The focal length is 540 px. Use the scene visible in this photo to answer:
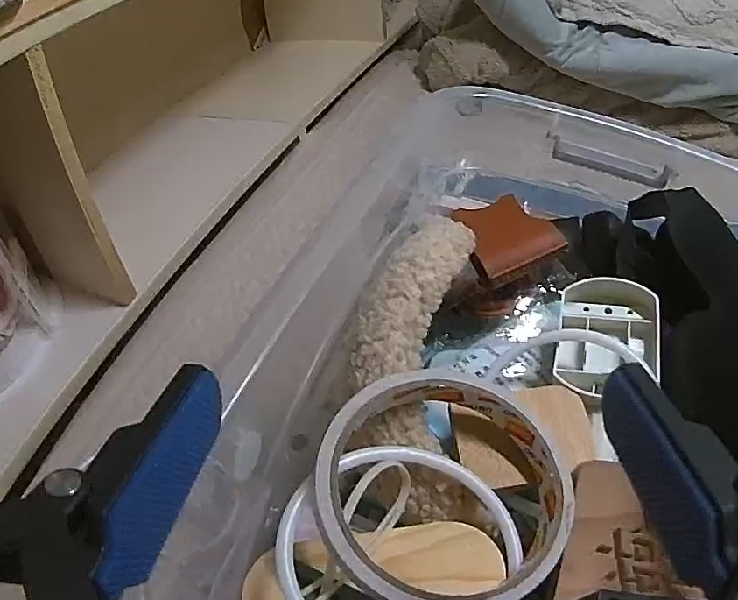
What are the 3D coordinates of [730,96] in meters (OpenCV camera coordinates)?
(0.522, -0.279, 0.607)

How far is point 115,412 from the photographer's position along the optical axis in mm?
417

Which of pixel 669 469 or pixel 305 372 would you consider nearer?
pixel 669 469

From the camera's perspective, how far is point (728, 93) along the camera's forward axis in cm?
60.1

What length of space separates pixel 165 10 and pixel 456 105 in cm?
60.9

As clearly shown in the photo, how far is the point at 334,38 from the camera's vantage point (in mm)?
924

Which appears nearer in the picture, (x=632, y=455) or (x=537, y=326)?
(x=632, y=455)

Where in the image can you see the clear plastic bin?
[606,140]

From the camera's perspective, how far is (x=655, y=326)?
0.22 meters

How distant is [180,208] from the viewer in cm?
57.0

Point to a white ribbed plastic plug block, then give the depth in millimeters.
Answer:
[609,326], 232 millimeters

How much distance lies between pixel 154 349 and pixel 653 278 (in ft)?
1.34

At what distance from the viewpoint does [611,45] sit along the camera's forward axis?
2.109 ft

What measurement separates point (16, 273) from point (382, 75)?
0.67 metres

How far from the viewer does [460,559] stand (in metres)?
0.17

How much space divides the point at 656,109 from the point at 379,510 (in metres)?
0.74

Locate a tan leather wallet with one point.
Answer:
(515, 231)

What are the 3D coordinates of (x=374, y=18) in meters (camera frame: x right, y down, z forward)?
(0.004, -0.501, 0.872)

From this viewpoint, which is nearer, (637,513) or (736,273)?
(637,513)

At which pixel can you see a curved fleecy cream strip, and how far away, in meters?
(404, 272), 0.220 meters

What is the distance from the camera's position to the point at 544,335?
227 mm
